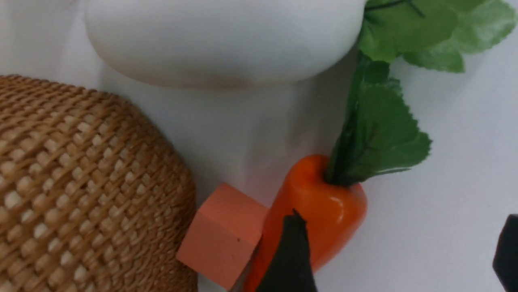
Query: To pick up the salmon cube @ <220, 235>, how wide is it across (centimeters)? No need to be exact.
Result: About 3 centimeters.
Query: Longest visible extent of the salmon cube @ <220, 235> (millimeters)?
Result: About 45 millimeters.
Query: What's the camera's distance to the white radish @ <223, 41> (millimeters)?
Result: About 141 millimeters.
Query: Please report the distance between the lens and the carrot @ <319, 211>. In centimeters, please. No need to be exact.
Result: About 15 centimeters.
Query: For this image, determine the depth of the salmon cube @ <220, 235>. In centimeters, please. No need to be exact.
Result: About 17 centimeters.
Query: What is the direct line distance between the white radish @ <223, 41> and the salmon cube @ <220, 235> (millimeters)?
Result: About 88 millimeters.
